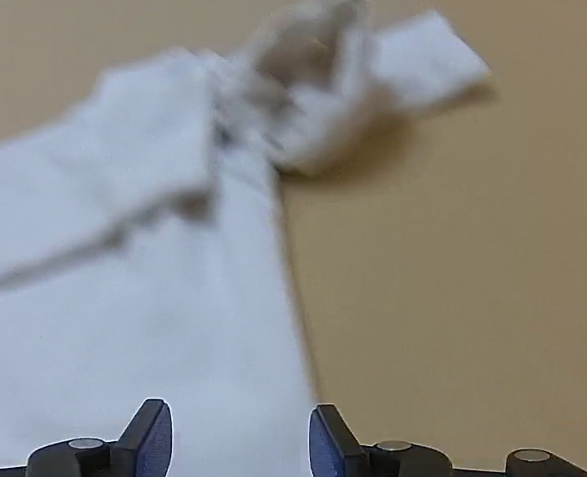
Question: From this vantage point, how far off is pixel <424, 271>?
Answer: Roughly 343 millimeters.

Question: From this vantage point, how far off is pixel <574, 423>?
Answer: Roughly 258 millimeters.

Question: From this vantage point, how far off is pixel <366, 339>?
Answer: Roughly 325 millimeters.

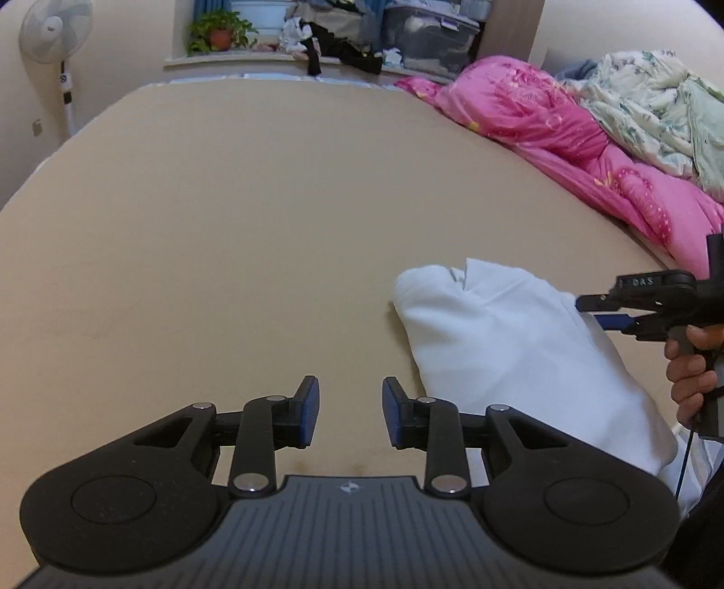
Question: From this vantage point, how far off is pixel <406, 42>?
Answer: Roughly 1710 millimeters.

Question: From this vantage point, how far off is pixel <635, 221>?
Answer: Roughly 724 millimeters.

Question: From this vantage point, how far off is pixel <614, 152>?
Answer: Roughly 810 millimeters.

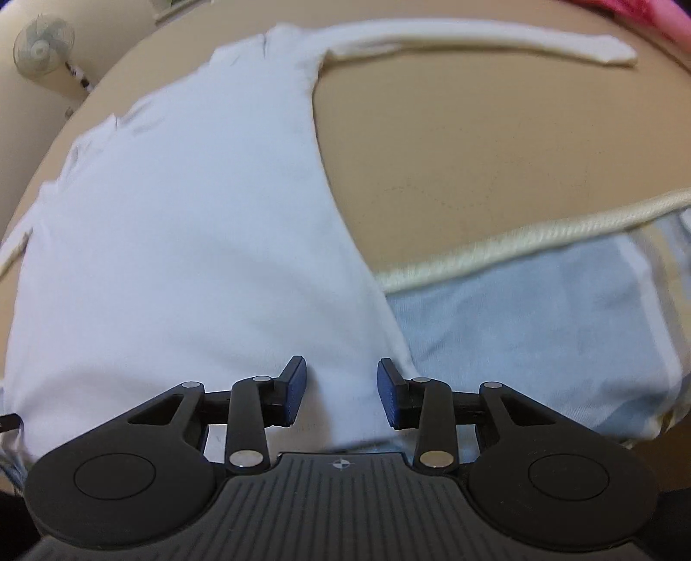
Question: From this vantage point, how far off is pixel <391, 550>?
Answer: Roughly 37 millimeters.

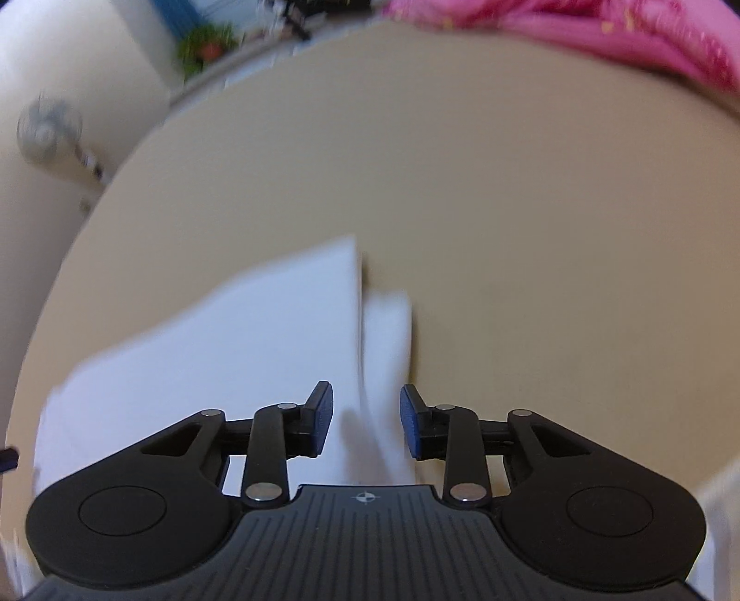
Question: From this vantage point, how far off is pixel <195, 208>?
Answer: Roughly 498 millimeters.

